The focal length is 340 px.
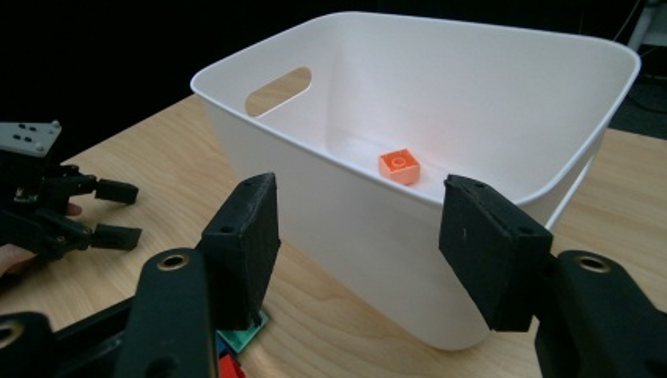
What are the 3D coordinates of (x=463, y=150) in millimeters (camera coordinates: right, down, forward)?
(123, -36, 322)

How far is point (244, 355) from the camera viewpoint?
24.7 cm

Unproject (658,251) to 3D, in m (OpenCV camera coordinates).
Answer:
(0.247, 0.047, 0.257)

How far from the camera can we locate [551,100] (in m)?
0.243

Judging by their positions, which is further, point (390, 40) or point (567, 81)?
point (390, 40)

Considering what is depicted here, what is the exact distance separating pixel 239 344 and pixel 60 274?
222 mm

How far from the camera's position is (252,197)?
8.9 centimetres

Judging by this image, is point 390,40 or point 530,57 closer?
point 530,57

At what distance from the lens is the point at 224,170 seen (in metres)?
0.421

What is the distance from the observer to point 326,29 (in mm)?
335

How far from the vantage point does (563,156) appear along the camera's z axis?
253 millimetres

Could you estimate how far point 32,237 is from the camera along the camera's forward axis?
28.4 cm

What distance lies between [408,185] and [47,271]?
0.372 metres

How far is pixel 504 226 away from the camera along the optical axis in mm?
74

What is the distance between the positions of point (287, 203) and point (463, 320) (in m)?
0.133

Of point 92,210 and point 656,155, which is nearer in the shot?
point 656,155

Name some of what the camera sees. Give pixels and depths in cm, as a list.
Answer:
- orange brick (398, 166): 33.1 cm

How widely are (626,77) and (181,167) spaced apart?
0.440m
